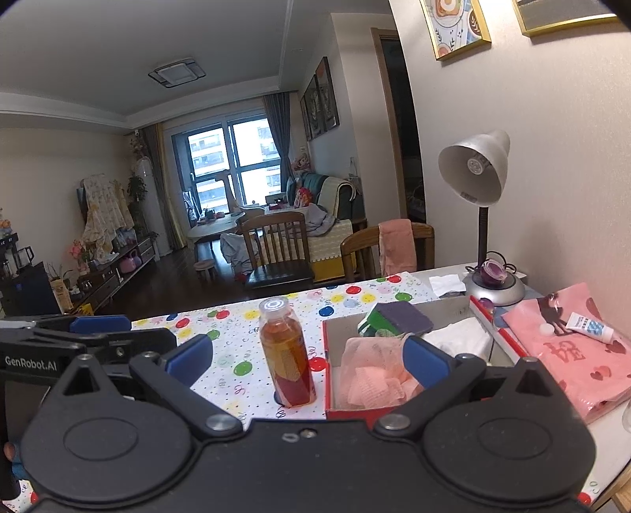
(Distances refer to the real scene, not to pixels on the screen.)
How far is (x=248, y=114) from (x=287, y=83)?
1084 millimetres

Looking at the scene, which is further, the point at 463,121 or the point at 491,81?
the point at 463,121

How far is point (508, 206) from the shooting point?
72.7cm

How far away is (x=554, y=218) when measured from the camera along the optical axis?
1.800 ft

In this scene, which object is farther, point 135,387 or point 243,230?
point 243,230

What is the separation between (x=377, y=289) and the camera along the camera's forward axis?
2.613 feet

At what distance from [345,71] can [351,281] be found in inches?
66.06

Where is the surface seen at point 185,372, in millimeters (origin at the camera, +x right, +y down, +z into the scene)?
(-48, 40, 102)

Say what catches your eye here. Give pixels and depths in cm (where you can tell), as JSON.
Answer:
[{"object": "small white tube", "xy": [590, 322]}, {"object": "pink towel", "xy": [396, 245], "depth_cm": 125.9}, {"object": "glossy pink packet", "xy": [572, 355]}, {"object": "silver gooseneck desk lamp", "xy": [481, 190], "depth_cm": 49.0}]

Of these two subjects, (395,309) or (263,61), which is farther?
(263,61)

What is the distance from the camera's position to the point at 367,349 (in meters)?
0.365

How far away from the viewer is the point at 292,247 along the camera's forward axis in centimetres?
212.9

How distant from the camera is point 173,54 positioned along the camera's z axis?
223.3 centimetres

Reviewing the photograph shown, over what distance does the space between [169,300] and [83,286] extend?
3.500ft

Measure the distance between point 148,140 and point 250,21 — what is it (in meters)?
3.156

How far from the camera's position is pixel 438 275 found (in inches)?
31.76

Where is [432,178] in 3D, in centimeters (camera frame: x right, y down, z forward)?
(52.2, -39.3, 115.1)

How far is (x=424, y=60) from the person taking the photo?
0.891 metres
